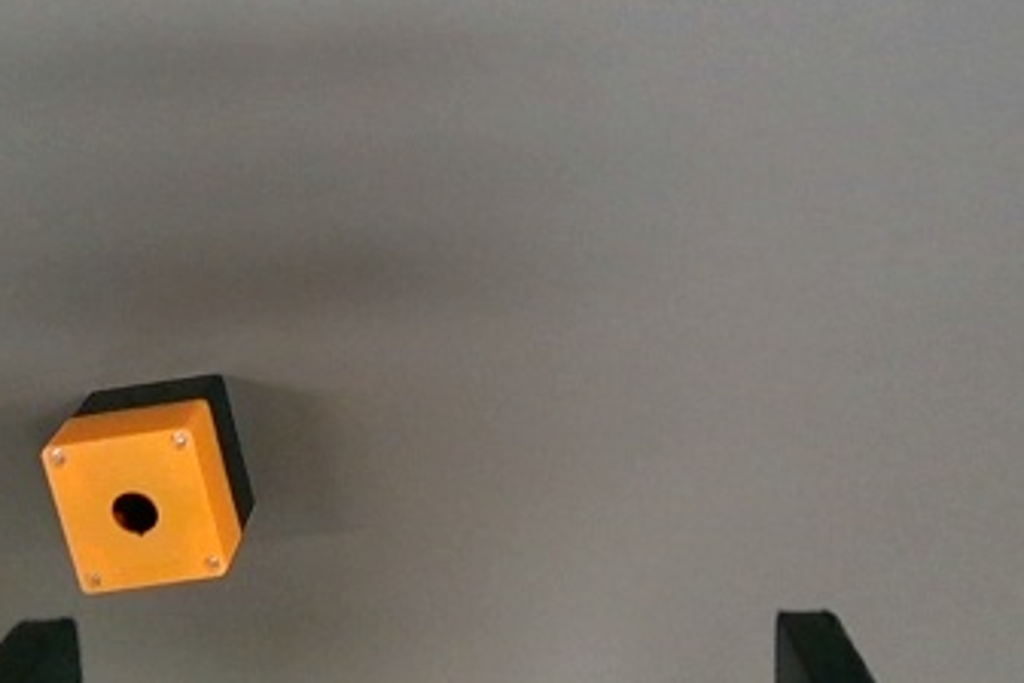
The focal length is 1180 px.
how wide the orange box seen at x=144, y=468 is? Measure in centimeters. Looks like 8.9 cm.
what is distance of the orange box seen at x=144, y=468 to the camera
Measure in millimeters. Around 538 mm.
